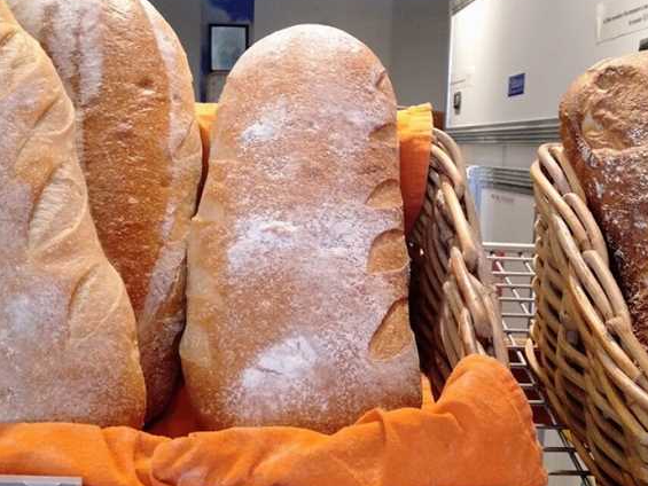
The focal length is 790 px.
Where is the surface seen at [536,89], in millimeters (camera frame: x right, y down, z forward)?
(864, -624, 3191)

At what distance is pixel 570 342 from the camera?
0.82m

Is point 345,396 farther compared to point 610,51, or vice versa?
point 610,51

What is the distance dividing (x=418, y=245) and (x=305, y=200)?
301 mm

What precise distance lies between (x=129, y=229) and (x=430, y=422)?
39cm

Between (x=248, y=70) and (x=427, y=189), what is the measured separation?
26 centimetres

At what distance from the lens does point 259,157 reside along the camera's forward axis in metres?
0.79

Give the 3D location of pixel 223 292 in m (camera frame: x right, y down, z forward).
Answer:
(-0.09, 0.05, 0.75)

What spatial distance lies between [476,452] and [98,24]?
602 millimetres

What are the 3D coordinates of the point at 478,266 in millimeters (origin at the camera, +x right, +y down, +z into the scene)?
(153, 23, 773)

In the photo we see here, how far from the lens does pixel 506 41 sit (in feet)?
11.9

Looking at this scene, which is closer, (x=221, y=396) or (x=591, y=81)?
(x=221, y=396)

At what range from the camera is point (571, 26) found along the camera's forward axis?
2.80 metres

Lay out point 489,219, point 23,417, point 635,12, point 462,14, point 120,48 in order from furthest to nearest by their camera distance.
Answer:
point 462,14 > point 489,219 > point 635,12 > point 120,48 > point 23,417

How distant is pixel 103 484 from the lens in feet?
1.74

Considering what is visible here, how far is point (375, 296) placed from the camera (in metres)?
0.73

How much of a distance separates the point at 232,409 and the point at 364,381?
119mm

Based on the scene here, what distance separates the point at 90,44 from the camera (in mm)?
860

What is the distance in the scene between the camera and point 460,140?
4.44 meters

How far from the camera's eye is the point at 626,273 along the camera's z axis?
0.81m

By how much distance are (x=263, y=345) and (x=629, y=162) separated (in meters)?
0.44

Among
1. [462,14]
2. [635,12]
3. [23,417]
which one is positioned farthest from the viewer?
[462,14]

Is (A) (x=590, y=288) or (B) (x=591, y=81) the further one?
(B) (x=591, y=81)
